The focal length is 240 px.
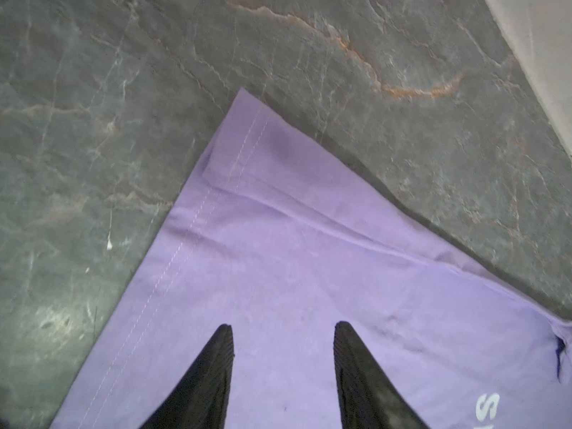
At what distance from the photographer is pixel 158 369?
0.493ft

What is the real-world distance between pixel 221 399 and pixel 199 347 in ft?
0.273

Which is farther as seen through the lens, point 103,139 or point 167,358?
point 167,358

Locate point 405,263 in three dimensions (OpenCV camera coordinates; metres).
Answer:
(0.097, 0.037, 0.198)

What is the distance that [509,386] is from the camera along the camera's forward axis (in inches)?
10.56

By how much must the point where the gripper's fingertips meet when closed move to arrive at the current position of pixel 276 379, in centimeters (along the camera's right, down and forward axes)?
(-0.6, 6.3, 8.0)

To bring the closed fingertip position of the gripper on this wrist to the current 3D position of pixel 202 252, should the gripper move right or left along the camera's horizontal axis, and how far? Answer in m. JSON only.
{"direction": "left", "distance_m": 0.050}

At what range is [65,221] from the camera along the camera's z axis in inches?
4.92

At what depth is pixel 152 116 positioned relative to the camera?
0.425 ft

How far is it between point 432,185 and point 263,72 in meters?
0.155

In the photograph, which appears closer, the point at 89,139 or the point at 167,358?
the point at 89,139

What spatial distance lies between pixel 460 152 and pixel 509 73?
0.269 feet

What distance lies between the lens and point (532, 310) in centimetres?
26.3

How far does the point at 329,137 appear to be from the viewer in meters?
0.163

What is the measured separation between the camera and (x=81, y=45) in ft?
0.380

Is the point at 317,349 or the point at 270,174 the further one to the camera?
the point at 317,349

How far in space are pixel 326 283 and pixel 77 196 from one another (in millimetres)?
159

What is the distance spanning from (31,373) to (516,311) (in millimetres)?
395

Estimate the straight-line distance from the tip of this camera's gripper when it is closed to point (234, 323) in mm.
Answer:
75

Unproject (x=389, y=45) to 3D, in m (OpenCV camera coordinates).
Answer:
(0.073, -0.113, 0.167)

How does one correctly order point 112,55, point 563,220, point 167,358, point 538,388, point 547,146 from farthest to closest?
point 538,388
point 563,220
point 547,146
point 167,358
point 112,55

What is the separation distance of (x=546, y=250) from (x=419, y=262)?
17.2cm

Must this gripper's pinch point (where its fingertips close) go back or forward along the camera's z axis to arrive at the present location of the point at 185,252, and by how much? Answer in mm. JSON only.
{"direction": "forward", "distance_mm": 49}

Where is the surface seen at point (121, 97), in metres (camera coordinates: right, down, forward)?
(-0.087, -0.058, 0.124)

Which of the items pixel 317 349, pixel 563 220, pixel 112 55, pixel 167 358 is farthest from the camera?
pixel 563 220

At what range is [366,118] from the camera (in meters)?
0.170

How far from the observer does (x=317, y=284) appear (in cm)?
17.5
